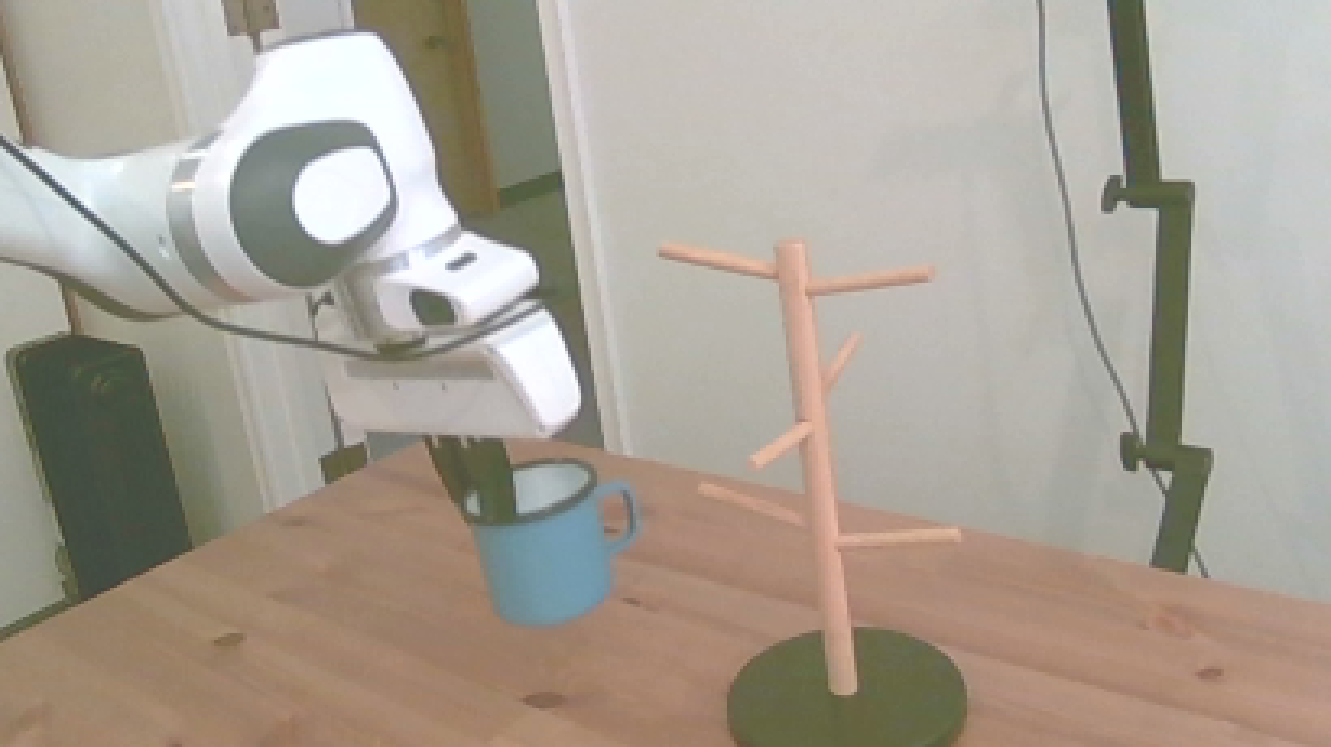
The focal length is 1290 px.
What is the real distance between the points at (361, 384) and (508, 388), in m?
0.136
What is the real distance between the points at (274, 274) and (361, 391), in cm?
19.4
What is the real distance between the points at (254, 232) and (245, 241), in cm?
0.7
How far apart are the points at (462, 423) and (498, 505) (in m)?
0.069
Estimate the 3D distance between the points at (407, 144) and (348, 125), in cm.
4.9
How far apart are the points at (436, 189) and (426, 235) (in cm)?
3.2
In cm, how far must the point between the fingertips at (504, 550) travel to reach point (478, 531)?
2.4
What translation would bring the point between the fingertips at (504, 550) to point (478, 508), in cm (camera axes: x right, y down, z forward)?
-1.4, -3.1, -2.1
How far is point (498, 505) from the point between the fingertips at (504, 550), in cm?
4.1
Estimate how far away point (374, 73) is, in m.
0.730
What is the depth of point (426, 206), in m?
0.756
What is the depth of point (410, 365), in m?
0.798
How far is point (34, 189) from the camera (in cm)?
66.3
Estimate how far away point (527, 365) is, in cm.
73.4
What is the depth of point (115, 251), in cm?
69.1
